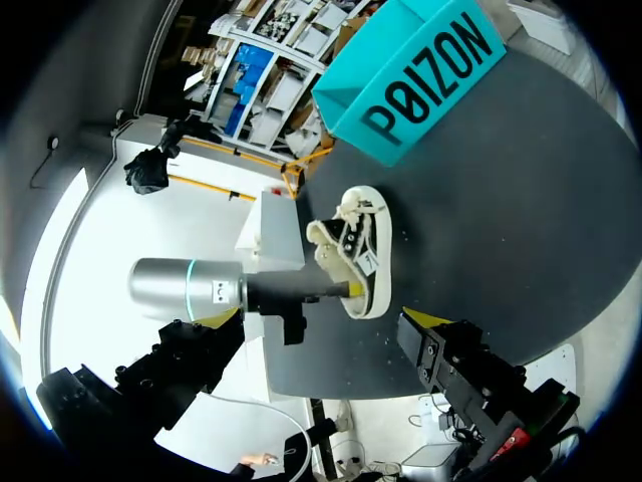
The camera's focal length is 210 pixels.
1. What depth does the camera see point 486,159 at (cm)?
Roughly 23.0 cm.
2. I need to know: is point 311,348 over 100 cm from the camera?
No.
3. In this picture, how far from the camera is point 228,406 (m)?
Roughly 1.121 m.
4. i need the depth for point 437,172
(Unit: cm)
Roughly 30.9 cm.
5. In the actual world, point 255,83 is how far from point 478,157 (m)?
Roughly 2.191 m.
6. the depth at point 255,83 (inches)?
Roughly 64.7 in.
